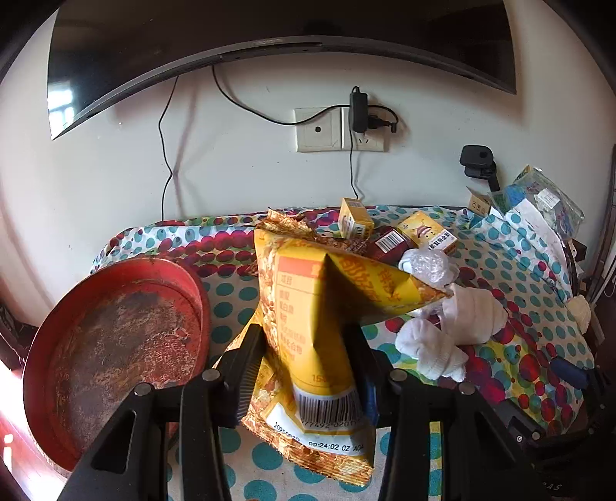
Q1. Of the two, pixel 132,280 and pixel 484,384, which one is farther back?
A1. pixel 132,280

Q2. Camera-wise, pixel 138,348 or pixel 290,193, which is closer?
A2. pixel 138,348

Q3. In this picture, how far from the camera is pixel 264,425?
A3. 98 millimeters

Q4. Taking depth into account, what's the distance between pixel 132,280 and pixel 264,425?
A4. 334 millimeters

Q5. How far does the camera sit from pixel 492,163?
A5. 325 millimeters

Q6. Pixel 224,322 — depth?
A6. 250 millimeters

